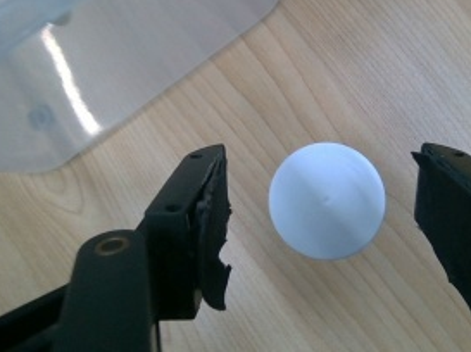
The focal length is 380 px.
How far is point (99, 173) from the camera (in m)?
0.186
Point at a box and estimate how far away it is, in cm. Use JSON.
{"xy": [75, 21], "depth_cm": 11.2}
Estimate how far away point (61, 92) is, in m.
0.138
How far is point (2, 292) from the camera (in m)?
0.180
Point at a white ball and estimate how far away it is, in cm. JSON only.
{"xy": [328, 192], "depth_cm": 12.9}
